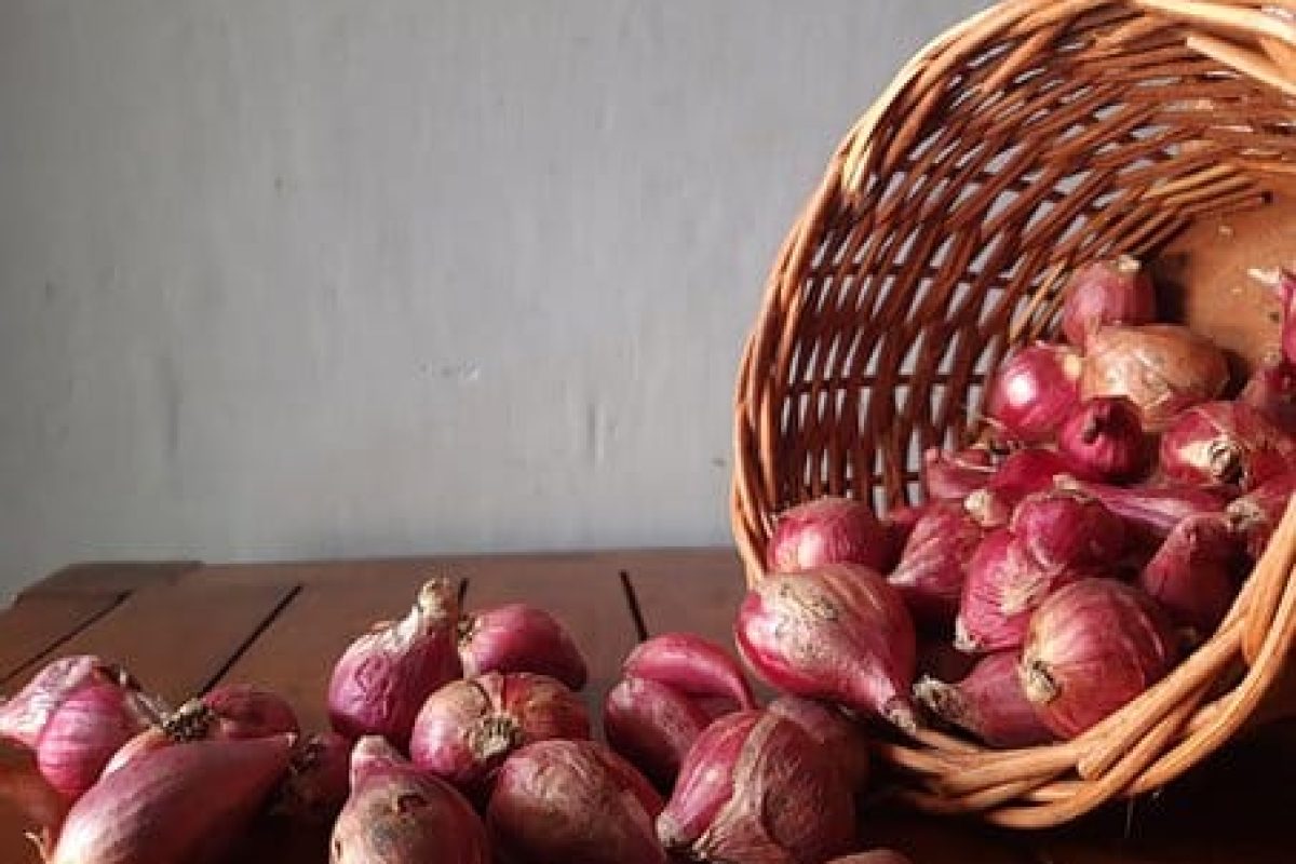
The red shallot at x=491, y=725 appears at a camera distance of 45.8 cm.
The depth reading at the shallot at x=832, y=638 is 47.4 cm.
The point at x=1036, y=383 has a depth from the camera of 57.8 cm.
